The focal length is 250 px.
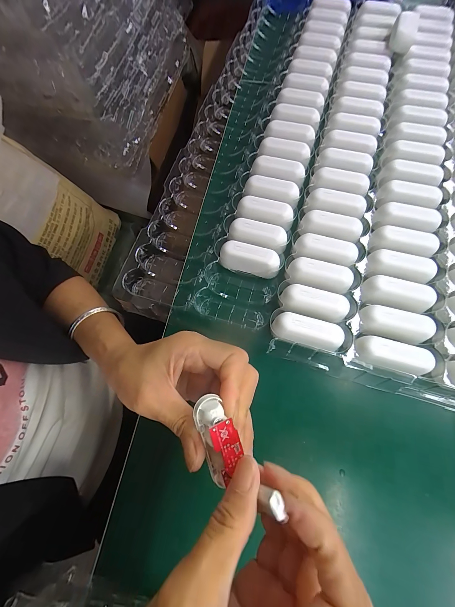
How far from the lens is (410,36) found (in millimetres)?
334

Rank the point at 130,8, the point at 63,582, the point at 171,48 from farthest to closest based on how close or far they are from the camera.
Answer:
the point at 171,48 → the point at 130,8 → the point at 63,582

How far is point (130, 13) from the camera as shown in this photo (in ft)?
1.942

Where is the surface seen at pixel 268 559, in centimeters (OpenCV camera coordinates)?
(2.2, 14.0, 13.9)

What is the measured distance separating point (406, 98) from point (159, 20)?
79.9cm

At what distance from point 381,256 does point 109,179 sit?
90.7 centimetres

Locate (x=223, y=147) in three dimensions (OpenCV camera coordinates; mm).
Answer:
(-5, -204, 333)

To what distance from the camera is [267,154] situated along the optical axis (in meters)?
0.300

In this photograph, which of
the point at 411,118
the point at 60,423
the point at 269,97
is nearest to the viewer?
the point at 60,423

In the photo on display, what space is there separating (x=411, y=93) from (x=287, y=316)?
333 mm

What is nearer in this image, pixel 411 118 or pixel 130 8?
pixel 411 118

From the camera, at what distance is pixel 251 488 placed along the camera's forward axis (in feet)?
0.411

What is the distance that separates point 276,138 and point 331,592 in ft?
1.217

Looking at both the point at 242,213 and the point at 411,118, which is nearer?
the point at 242,213

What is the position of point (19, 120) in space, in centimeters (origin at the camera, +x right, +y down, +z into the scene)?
(-57.7, -50.8, 70.8)

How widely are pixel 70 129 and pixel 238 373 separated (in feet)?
2.874

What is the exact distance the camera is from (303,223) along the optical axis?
27.2cm

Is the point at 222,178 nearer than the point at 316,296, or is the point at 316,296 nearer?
the point at 316,296

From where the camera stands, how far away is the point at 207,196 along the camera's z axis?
311 millimetres

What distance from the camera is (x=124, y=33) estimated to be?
0.573 meters

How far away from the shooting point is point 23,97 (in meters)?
0.596

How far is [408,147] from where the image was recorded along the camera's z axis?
292 mm

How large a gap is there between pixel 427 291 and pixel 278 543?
22.9cm
